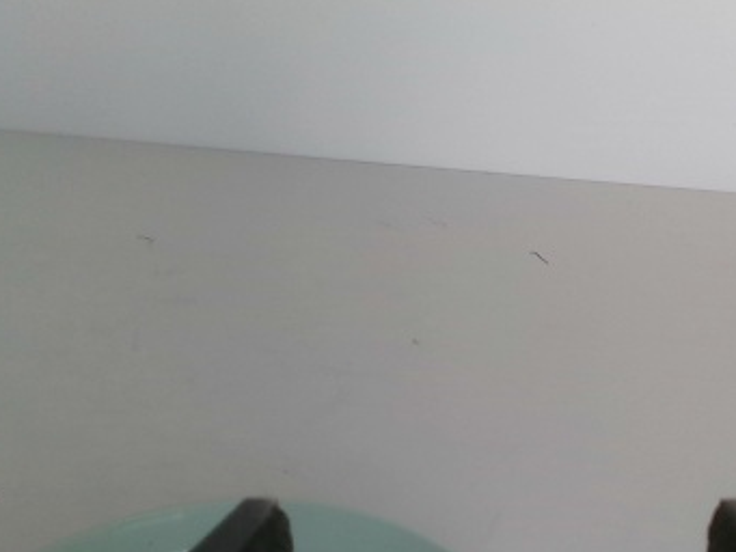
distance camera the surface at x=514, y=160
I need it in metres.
0.613
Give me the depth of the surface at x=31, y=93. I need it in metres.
0.636
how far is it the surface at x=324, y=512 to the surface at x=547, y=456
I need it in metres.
0.101
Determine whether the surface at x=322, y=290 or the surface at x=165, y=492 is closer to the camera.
surface at x=165, y=492
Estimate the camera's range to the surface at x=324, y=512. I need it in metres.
0.330
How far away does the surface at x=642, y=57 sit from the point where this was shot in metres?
0.570
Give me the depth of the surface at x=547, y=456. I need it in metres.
0.384
